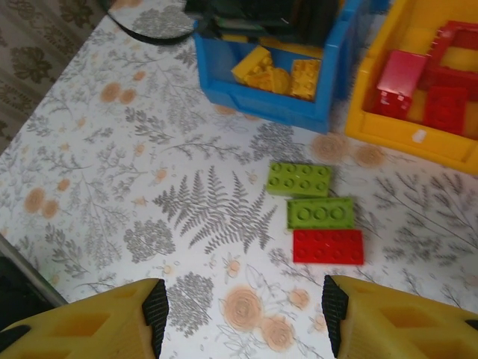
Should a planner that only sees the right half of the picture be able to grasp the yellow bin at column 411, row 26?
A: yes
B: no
A: yes
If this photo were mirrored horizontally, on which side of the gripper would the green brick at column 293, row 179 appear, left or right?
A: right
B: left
B: left
